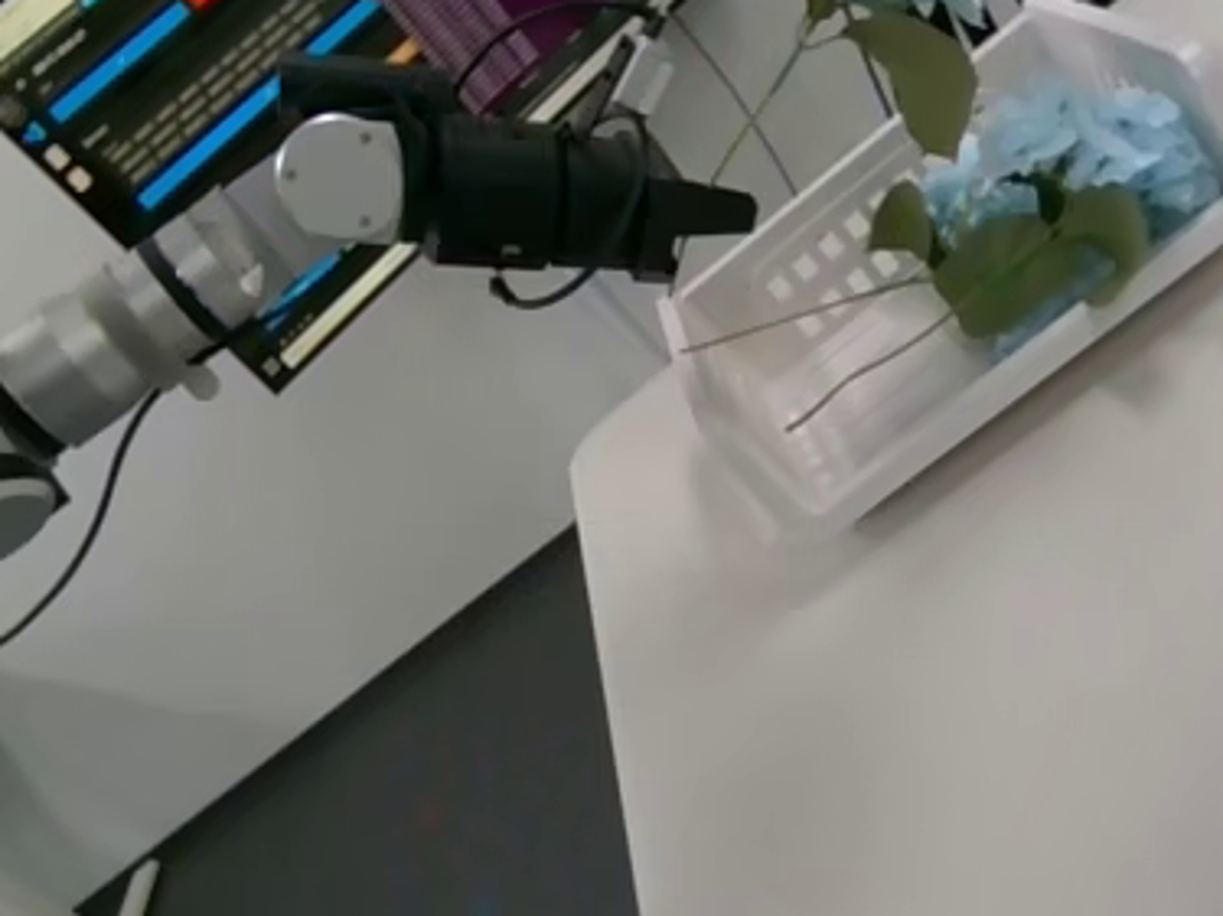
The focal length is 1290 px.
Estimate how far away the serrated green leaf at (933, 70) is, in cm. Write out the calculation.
True span ≈ 4.6 cm
Edges: (894, 95), (966, 50)
Apparent span = sqrt((966 - 894)^2 + (95 - 50)^2) = 85 px
Depth = focal length * true span / apparent span = 1290 * 4.6 / 85 = 69.8 cm
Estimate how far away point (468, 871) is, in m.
2.272
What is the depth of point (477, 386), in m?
2.645
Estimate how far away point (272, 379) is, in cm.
195.0
